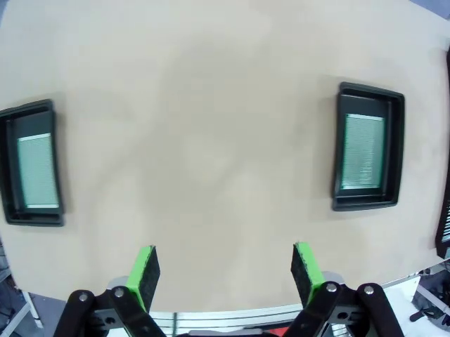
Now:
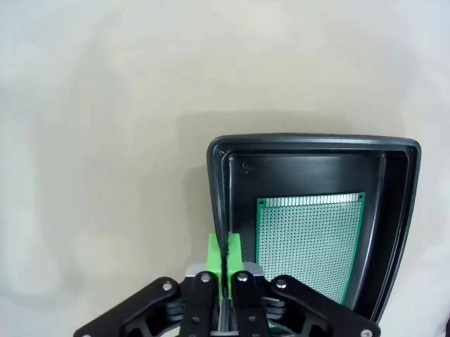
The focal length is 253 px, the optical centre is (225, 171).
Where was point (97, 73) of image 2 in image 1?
[285, 48]
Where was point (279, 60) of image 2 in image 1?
[353, 61]
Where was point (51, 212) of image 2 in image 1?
[246, 108]
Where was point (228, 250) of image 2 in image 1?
[345, 121]
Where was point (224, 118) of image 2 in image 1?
[334, 79]
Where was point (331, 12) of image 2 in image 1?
[371, 46]
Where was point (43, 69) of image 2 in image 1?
[254, 36]
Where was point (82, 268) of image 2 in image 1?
[256, 143]
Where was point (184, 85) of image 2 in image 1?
[321, 63]
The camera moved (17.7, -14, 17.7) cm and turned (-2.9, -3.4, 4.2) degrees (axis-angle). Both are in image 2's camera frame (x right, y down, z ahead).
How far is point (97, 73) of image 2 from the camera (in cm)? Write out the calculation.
Match in image 1: (285, 48)
Lens distortion: too large to triangulate
Depth by eye ≈ 14.2 cm
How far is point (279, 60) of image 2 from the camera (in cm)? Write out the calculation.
Match in image 1: (353, 61)
Lens distortion: too large to triangulate
Depth by eye ≈ 14.5 cm
